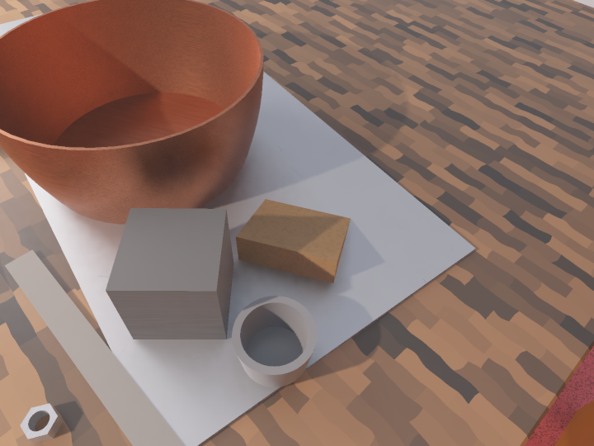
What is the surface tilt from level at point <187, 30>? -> ~83 deg
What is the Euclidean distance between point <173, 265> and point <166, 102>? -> ~23.5 cm
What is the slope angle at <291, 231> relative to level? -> ~23 deg
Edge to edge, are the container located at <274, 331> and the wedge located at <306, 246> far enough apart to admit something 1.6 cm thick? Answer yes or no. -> yes
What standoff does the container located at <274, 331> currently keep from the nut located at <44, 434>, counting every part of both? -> ~9.8 cm
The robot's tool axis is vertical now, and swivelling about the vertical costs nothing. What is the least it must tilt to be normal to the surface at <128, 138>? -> ~0 deg
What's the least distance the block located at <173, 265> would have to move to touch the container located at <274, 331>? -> ~0.8 cm
